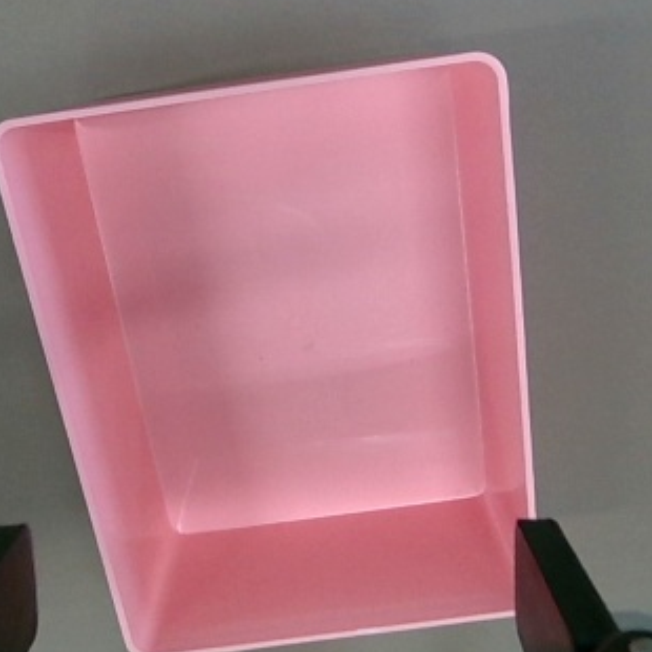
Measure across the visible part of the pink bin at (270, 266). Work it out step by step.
Real size ≈ 32.3 cm
Opposite edges: (244, 85), (314, 638)
Size in the image = √((314 − 244)² + (638 − 85)²) = 557 px
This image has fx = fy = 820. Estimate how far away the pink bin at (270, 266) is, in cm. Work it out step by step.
Distance from the camera = focal length × real size / size in the image = 820 × 32.3 / 557 = 47.6 cm
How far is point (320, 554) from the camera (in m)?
0.527
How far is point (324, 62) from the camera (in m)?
0.461
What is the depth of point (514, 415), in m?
0.441
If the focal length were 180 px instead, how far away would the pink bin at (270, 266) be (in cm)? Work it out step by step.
Distance from the camera = focal length × real size / size in the image = 180 × 32.3 / 557 = 10.4 cm
